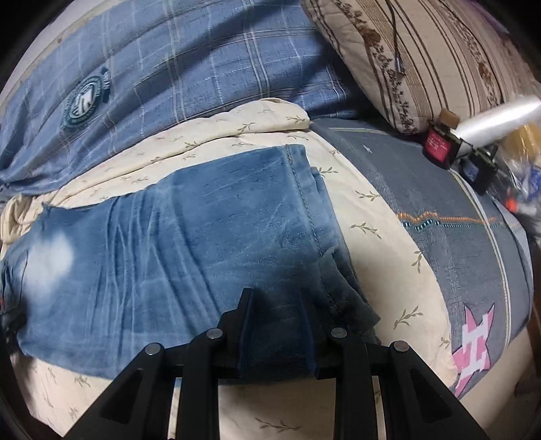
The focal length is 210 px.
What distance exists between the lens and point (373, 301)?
12.6 centimetres

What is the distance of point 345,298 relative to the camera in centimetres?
11.2

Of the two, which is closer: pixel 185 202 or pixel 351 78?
pixel 185 202

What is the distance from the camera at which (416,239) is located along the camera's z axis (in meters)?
0.15

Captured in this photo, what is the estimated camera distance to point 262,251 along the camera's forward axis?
13.8cm

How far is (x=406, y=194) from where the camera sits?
18.1 centimetres

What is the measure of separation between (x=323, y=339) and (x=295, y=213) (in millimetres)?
92

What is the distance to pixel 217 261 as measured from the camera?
0.448ft

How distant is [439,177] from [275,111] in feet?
0.81

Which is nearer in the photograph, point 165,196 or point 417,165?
point 165,196

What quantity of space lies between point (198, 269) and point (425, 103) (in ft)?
1.14

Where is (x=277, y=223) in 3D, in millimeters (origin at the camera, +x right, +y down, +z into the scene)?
(2, -11, 145)

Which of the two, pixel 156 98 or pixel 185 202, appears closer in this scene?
pixel 185 202

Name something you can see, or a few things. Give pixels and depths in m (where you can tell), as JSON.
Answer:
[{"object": "pants", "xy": [202, 237], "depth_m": 0.144}, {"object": "stitched hem", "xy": [298, 176], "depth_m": 0.156}, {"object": "striped pillow", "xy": [439, 50]}]

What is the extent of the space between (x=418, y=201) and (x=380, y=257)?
9.3cm

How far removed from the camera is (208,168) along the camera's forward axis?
162 millimetres

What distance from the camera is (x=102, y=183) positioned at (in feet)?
0.81

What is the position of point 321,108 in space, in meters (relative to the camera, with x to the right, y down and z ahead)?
(0.092, -0.252, 0.340)
